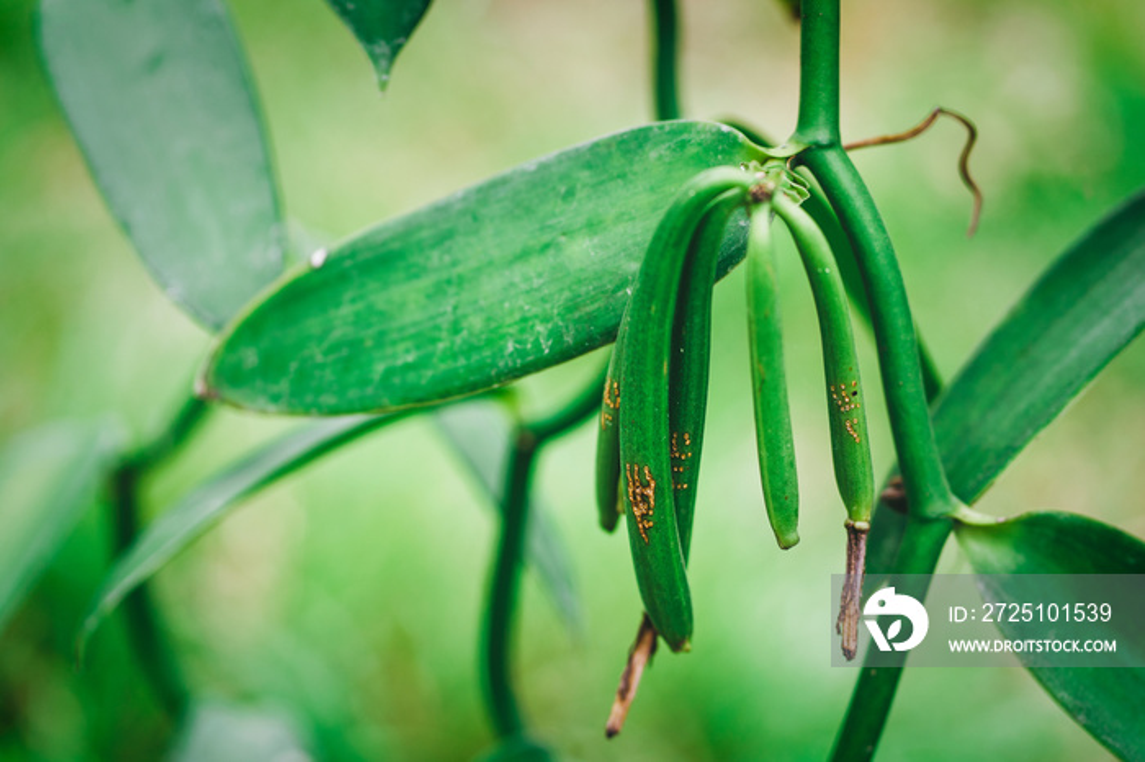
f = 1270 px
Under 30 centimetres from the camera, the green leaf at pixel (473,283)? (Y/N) N
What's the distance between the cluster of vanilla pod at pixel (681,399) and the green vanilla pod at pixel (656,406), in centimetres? about 1.4 centimetres
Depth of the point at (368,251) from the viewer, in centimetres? about 38.1 centimetres
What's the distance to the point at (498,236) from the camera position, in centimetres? about 36.6 centimetres
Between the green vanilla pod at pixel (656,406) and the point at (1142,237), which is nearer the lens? the green vanilla pod at pixel (656,406)
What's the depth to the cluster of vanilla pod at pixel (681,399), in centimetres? about 33.6 centimetres
